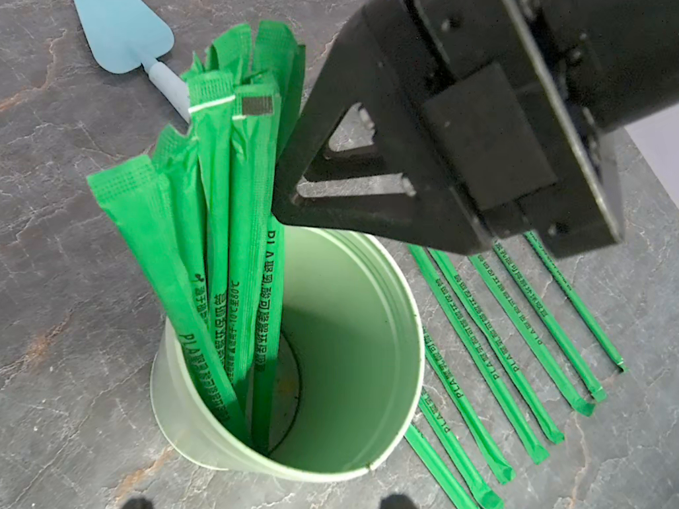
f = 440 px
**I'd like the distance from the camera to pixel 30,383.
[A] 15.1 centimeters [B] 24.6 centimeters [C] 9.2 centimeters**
[B] 24.6 centimeters

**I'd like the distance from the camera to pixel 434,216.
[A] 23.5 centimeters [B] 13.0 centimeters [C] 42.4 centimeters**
[B] 13.0 centimeters

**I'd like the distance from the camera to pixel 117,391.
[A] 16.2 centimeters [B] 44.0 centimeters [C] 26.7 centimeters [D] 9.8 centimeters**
[C] 26.7 centimeters

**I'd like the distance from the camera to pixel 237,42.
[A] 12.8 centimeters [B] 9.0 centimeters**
[A] 12.8 centimeters

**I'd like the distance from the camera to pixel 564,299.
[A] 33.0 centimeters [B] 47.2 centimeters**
[B] 47.2 centimeters

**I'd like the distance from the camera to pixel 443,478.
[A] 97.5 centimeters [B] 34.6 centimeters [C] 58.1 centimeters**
[B] 34.6 centimeters

